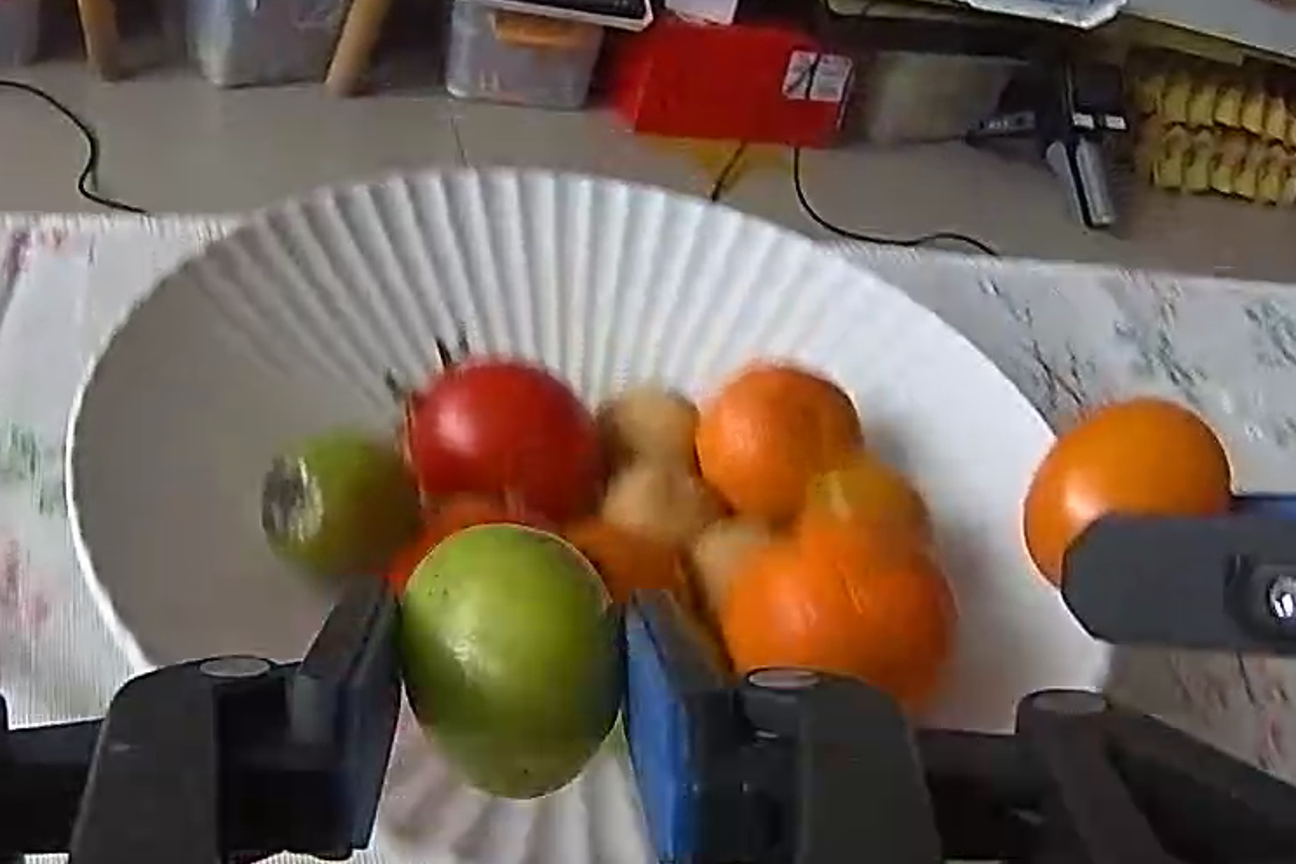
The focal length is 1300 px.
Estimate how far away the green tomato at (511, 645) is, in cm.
14.1
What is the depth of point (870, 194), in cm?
125.9
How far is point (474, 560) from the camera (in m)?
0.136
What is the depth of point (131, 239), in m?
0.362
